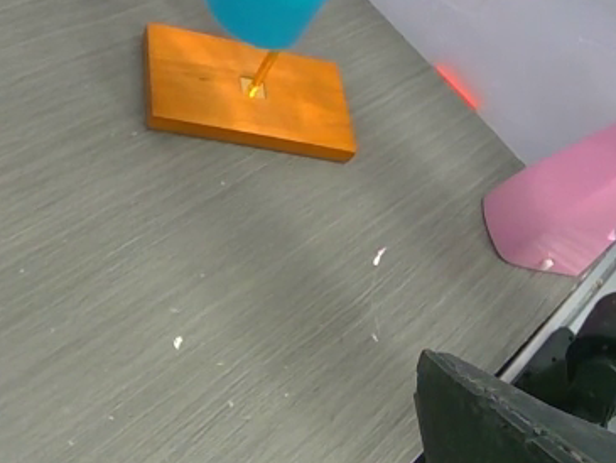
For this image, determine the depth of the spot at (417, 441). Roughly 61.7 centimeters
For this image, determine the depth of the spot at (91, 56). Roughly 67.9 centimeters
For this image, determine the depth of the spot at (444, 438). Roughly 13.1 centimeters
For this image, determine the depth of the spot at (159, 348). Roughly 55.1 centimeters
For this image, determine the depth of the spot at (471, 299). Roughly 73.9 centimeters
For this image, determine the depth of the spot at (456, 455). Roughly 12.5 centimeters
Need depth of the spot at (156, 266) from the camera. Roughly 58.9 centimeters
